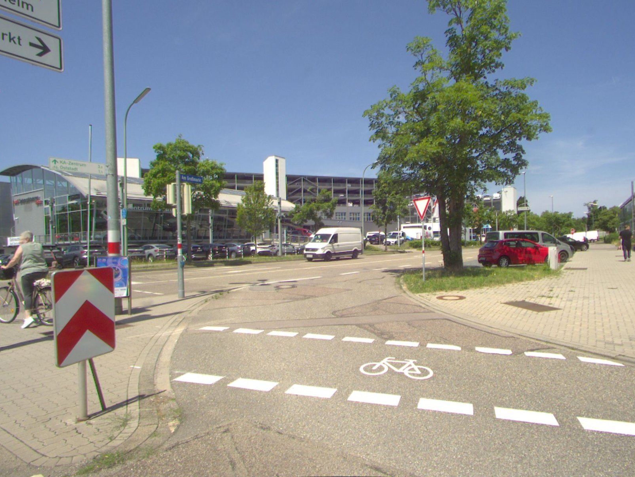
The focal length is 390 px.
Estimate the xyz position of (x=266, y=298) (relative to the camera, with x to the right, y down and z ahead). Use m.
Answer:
(-1.42, 1.62, 11.06)

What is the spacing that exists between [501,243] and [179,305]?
15517mm

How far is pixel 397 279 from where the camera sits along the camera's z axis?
15120mm

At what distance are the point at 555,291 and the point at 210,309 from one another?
30.5ft

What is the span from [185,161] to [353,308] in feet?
70.2

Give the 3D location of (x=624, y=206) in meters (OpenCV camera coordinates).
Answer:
(61.01, -6.16, 73.74)

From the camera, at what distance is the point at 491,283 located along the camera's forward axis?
12.2 metres

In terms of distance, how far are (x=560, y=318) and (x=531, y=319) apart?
0.58 meters

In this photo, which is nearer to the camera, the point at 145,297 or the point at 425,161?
the point at 145,297

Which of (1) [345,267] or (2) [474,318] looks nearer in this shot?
(2) [474,318]

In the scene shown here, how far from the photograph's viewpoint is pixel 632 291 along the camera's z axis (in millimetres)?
9882

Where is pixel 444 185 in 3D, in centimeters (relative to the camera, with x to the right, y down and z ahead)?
(448, -178, 1352)

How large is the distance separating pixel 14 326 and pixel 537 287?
12853 millimetres

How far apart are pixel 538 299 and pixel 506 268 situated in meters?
7.37

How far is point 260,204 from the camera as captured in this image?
35.8 meters

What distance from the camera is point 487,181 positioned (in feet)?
44.6

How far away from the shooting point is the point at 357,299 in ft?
34.9

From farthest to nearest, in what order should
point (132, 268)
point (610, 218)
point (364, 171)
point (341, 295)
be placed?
point (610, 218), point (364, 171), point (341, 295), point (132, 268)

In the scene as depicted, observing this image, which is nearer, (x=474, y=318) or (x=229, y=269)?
(x=474, y=318)

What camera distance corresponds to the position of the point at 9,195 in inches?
2529

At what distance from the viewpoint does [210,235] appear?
57988mm

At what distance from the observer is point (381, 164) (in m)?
17.5

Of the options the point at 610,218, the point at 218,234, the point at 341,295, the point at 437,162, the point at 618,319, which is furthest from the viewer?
the point at 610,218
